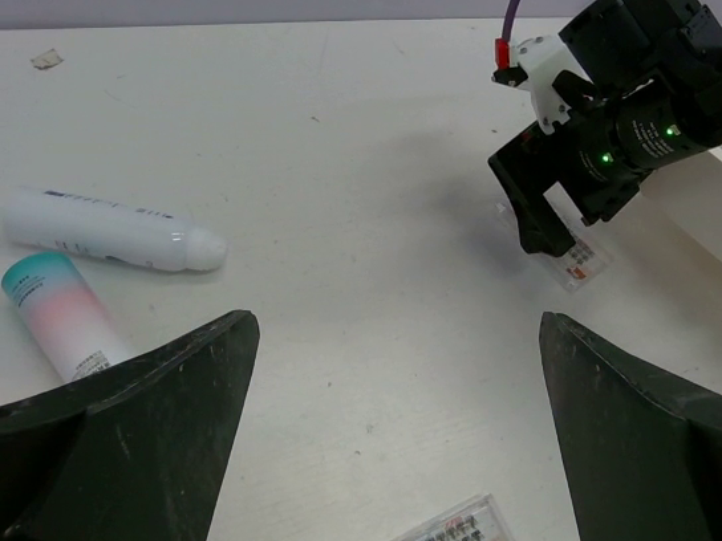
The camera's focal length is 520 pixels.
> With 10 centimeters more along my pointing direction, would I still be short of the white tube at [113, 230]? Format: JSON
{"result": true}
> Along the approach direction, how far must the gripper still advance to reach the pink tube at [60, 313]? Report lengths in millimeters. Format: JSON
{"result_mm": 109}
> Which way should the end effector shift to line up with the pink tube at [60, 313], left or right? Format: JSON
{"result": "left"}
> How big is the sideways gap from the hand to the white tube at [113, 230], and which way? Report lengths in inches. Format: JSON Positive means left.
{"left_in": 8.8}
